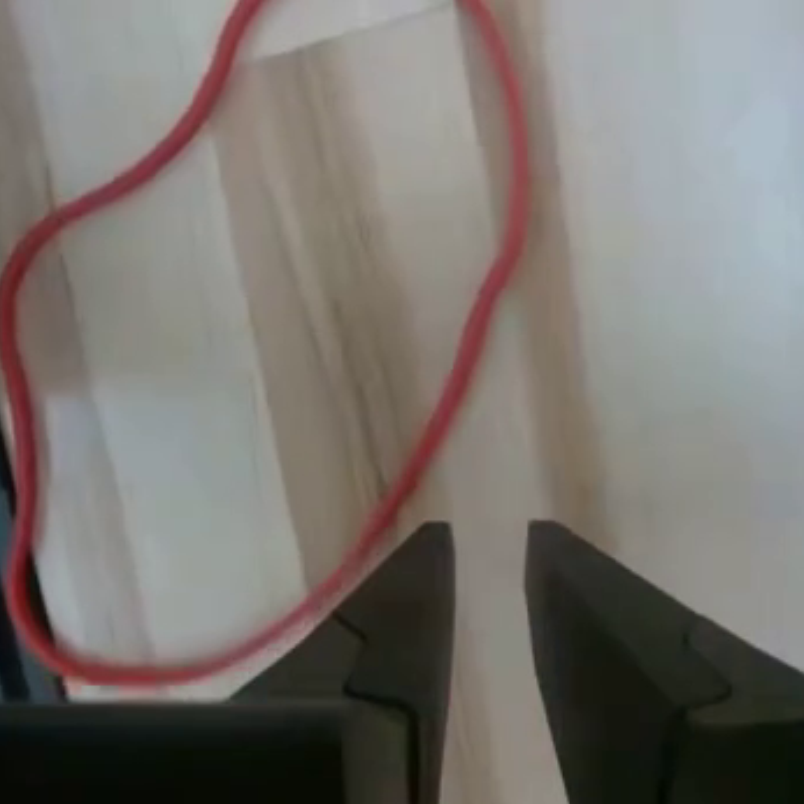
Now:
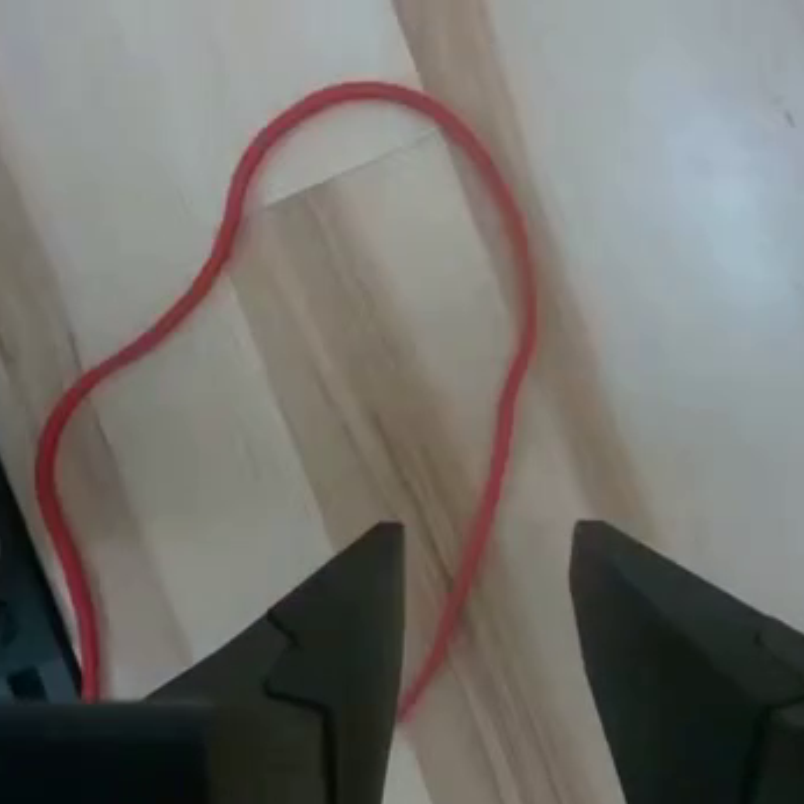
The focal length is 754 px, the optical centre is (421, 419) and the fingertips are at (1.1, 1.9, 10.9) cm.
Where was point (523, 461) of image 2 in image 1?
[481, 383]
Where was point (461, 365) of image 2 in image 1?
[433, 268]
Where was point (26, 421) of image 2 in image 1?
out of view
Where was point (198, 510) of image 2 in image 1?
[149, 371]
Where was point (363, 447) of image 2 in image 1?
[320, 338]
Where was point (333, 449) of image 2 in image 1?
[289, 335]
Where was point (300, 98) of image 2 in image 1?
out of view
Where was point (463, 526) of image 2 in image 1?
[408, 438]
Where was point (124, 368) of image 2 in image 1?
[94, 211]
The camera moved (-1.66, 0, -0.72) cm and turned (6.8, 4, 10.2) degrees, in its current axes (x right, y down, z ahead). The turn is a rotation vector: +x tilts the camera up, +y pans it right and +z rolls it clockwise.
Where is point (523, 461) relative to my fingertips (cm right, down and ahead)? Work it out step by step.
Same point in image 1: (481, 383)
Lens distortion: small
Corrected for the turn = (481, 383) rotated by (-6.8, -4, -10.2) degrees = (429, 467)
Disparity in x = 429 - 523 = -94 px
Pixels from centre = 429 - 421 = 8 px
Depth = (focal length × move right - pixels from centre × move ahead) / disparity = (754 × (-1.66) - 8 × (-0.72)) / (-94) = (-1251.64 - (-5.76)) / (-94) = -1245.88 / (-94) = 13.3 cm
Right of the camera = (x - centre x) × depth / focal length = (523 - 421) × 13.3 / 754 = 1.8 cm
Down from the camera = (y - centre y) × depth / focal length = (461 - 419) × 13.3 / 754 = 0.7 cm
From the fingertips = (right, down, depth) - fingertips = (1.8, 0.7, 13.3) - (1.1, 1.9, 10.9) = (0.7, -1.2, 2.4) cm
Would the fingertips close on that exact spot? no
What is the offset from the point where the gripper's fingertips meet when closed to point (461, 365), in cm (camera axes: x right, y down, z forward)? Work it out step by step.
Same point in image 1: (433, 268)
Lens distortion: small
Corrected for the turn = (433, 268) rotated by (-6.8, -4, -10.2) degrees = (362, 364)
Disparity in x = 362 - 461 = -99 px
Pixels from centre = 362 - 421 = -59 px
Depth = (focal length × move right - pixels from centre × move ahead) / disparity = (754 × (-1.66) - (-59) × (-0.72)) / (-99) = (-1251.64 - 42.48) / (-99) = -1294.12 / (-99) = 13.1 cm
Right of the camera = (x - centre x) × depth / focal length = (461 - 421) × 13.1 / 754 = 0.7 cm
Down from the camera = (y - centre y) × depth / focal length = (365 - 419) × 13.1 / 754 = -0.9 cm
From the fingertips = (right, down, depth) - fingertips = (0.7, -0.9, 13.1) - (1.1, 1.9, 10.9) = (-0.4, -2.8, 2.2) cm
Would the fingertips close on that exact spot? no
